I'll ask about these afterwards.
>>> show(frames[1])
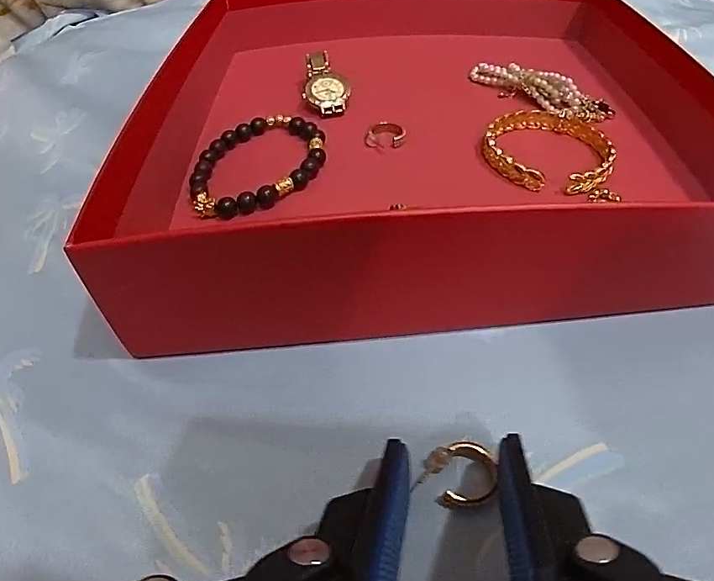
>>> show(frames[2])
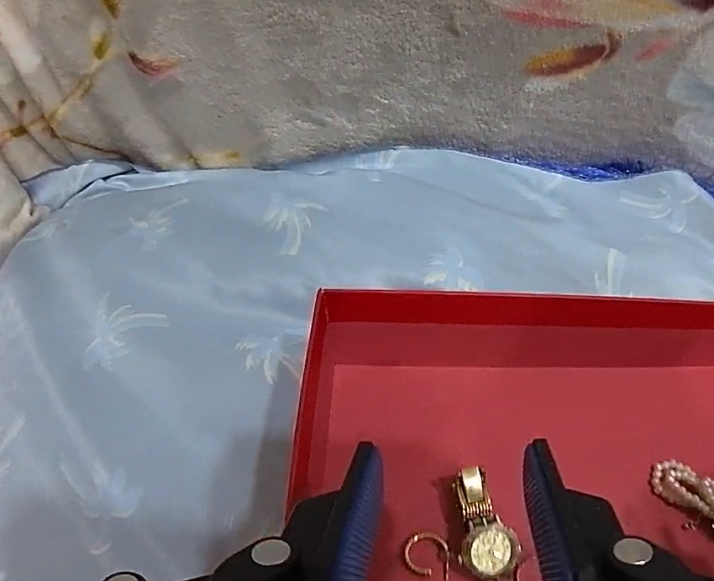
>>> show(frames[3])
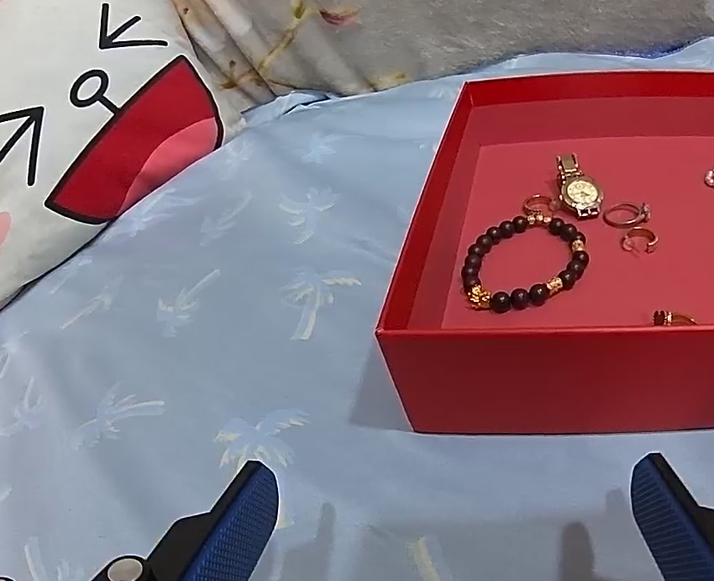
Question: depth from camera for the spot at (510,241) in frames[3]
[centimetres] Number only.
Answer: 24.8

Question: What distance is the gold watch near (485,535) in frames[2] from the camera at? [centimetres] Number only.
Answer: 16.9

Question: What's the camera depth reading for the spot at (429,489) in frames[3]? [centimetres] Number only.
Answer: 15.6

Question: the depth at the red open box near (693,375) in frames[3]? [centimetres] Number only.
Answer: 12.3

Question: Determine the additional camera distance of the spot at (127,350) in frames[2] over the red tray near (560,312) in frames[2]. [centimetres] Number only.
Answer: 3.2

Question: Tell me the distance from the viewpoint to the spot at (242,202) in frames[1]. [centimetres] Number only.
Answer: 19.4

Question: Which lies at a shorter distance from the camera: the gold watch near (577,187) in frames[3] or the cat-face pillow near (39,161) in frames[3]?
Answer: gold watch

